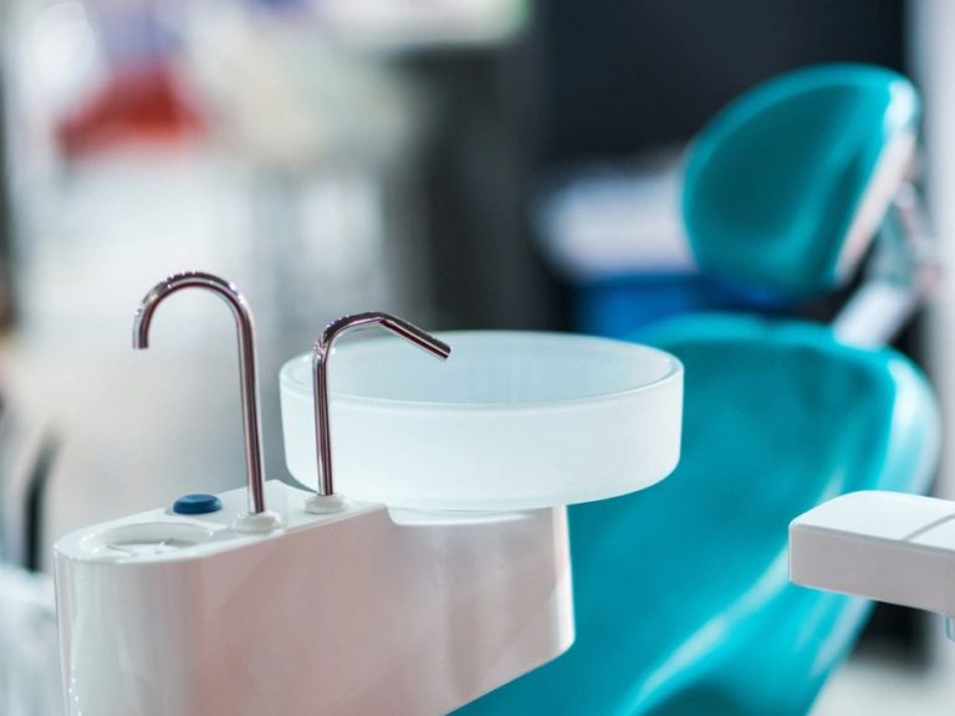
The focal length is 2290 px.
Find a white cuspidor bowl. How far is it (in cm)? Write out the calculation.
Position in the image: (489, 419)
Edges: (282, 423), (680, 415)
Size in pixels = sqrt((680 - 282)**2 + (423 - 415)**2) = 398 px
Physical size ~ 24.9 cm
Distance = focal length * physical size / size in pixels = 2290 * 24.9 / 398 = 143.3 cm
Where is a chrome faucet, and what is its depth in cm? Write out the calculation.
Position in the image: (245, 376)
Edges: (183, 271), (277, 523)
Size in pixels = sqrt((277 - 183)**2 + (523 - 271)**2) = 269 px
Physical size ~ 15.9 cm
Distance = focal length * physical size / size in pixels = 2290 * 15.9 / 269 = 135.4 cm
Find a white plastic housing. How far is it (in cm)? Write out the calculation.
Position in the image: (289, 642)
Edges: (67, 691), (568, 577)
Size in pixels = sqrt((568 - 67)**2 + (691 - 577)**2) = 514 px
Physical size ~ 30.5 cm
Distance = focal length * physical size / size in pixels = 2290 * 30.5 / 514 = 135.9 cm
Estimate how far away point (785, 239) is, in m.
1.968
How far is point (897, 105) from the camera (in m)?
1.983
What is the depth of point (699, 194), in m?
2.060
